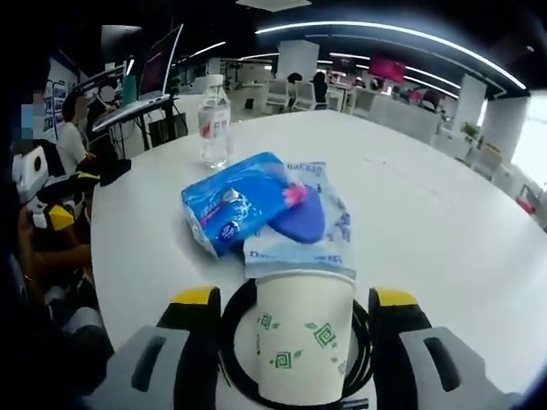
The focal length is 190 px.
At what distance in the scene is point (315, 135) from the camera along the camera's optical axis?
0.54 m

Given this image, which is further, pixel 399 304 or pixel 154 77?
pixel 154 77

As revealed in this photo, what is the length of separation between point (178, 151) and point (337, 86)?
143.13 inches

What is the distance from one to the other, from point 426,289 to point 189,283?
10.48 inches

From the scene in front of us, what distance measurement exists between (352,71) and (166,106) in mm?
3560

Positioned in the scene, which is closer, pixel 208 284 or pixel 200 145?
pixel 208 284

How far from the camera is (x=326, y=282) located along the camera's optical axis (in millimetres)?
100

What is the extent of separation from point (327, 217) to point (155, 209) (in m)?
0.26

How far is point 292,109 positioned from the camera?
305.1cm

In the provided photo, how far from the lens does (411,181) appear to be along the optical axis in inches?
14.01

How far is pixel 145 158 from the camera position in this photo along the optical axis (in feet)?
1.37

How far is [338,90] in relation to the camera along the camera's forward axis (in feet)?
10.30

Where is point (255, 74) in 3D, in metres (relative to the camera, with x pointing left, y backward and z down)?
(0.602, -4.428, -3.682)

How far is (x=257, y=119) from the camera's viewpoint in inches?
27.09

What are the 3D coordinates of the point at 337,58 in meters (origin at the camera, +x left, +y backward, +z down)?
(-1.173, -2.754, -2.921)

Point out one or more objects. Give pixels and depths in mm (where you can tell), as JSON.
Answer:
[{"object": "water bottle", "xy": [214, 123]}, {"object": "paper cup", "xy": [305, 340], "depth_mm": 84}]

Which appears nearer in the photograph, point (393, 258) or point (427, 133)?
point (393, 258)

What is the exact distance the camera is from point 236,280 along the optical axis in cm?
17.8
